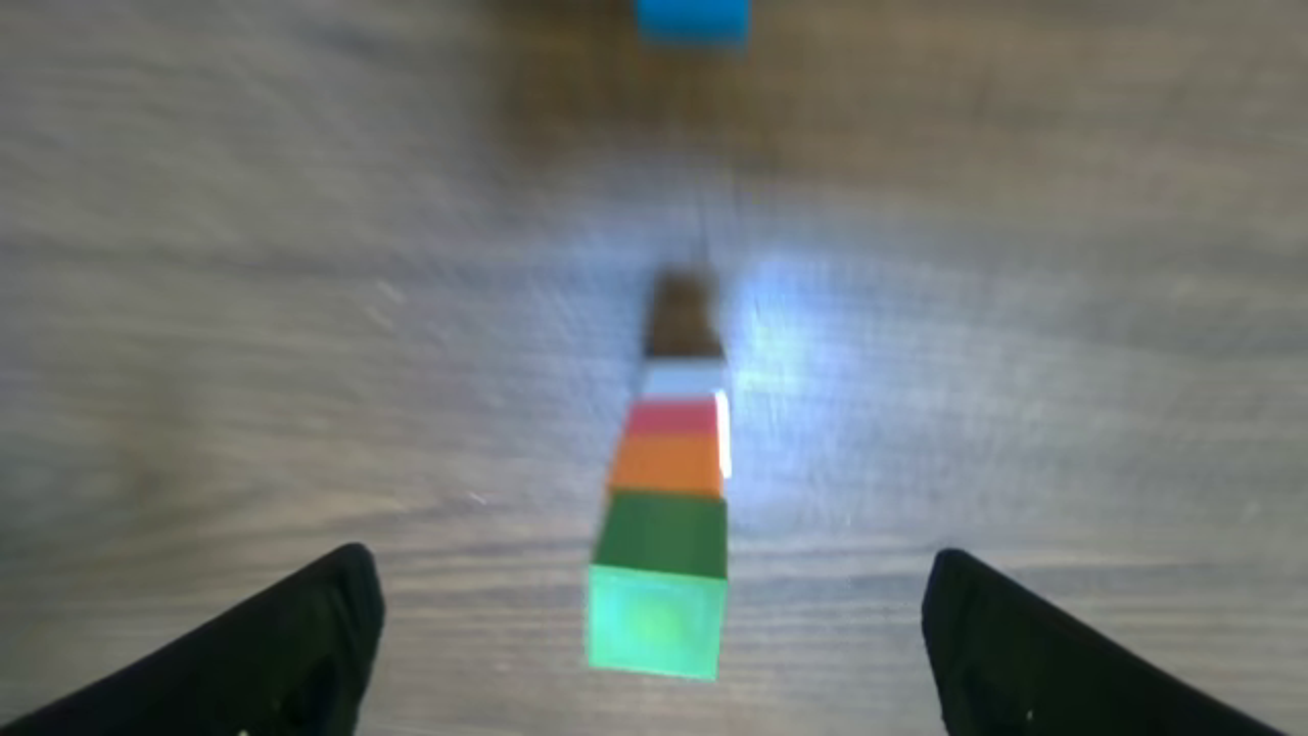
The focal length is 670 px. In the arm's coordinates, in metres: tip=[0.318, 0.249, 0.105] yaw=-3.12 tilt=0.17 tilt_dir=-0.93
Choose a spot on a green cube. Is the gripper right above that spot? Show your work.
Green cube: at (659, 616)
Where the gripper would land: (695, 337)
Offset right in the image ≈ -0.001 m
Offset up in the image ≈ -0.026 m
Image right, in the arm's axes = (cos(yaw), sin(yaw)) = (cos(-3.12), sin(-3.12)) = (-1.000, -0.022)
Image up, in the arm's axes = (-sin(yaw), cos(yaw)) = (0.022, -1.000)
Move = offset right × image right + offset up × image up = -0.001 × (-1.000, -0.022) + (-0.026) × (0.022, -1.000) = (0.000, 0.026) m
New position = tip + move = (0.318, 0.249) + (0.000, 0.026) = (0.318, 0.275) m
Length of the move = √(0.000² + 0.026²) = 0.026 m
Lined up (within 0.02 m)? 0.026 ≥ 0.02, so no
